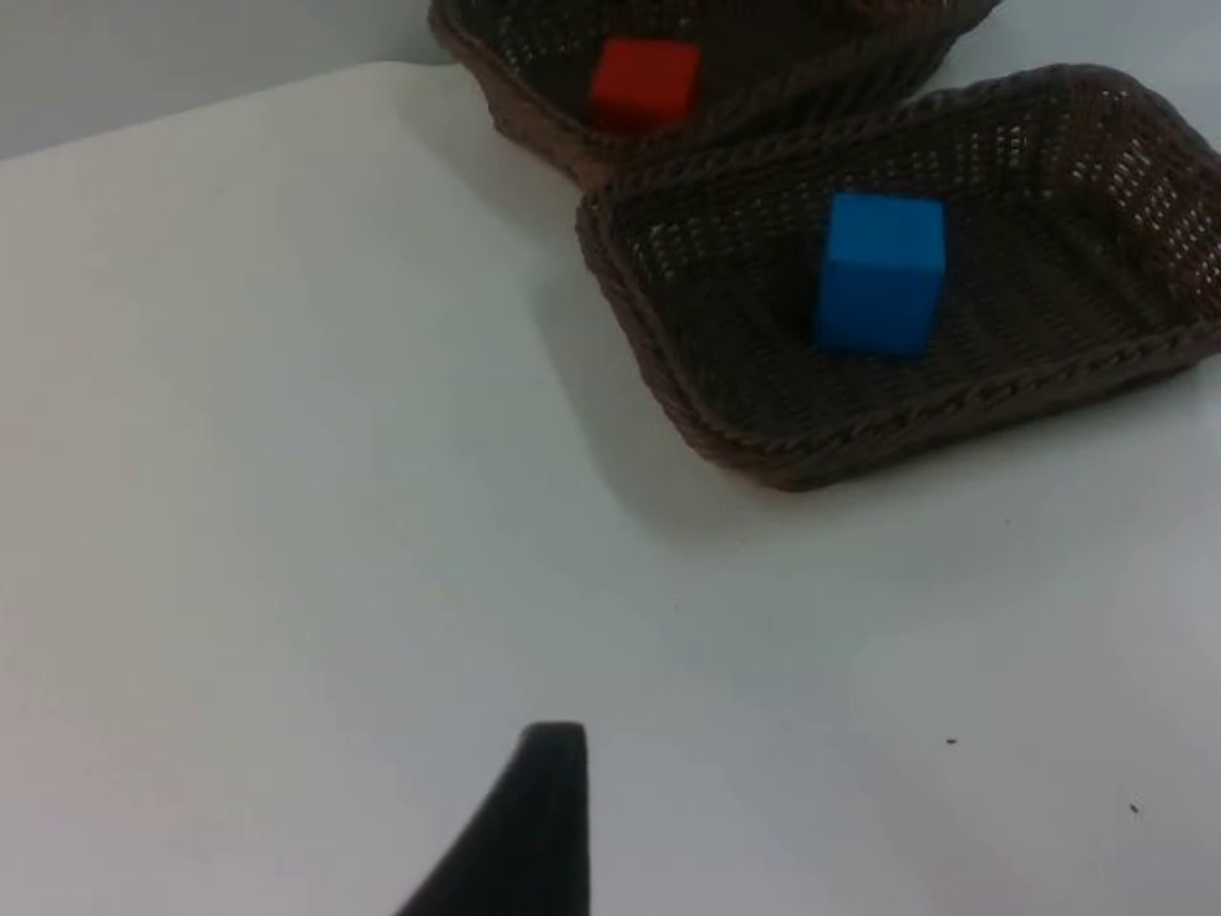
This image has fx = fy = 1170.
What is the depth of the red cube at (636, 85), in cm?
59.1
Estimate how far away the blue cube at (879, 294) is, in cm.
51.8
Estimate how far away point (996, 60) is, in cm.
71.6
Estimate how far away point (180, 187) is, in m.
0.664
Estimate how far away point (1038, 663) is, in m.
0.450
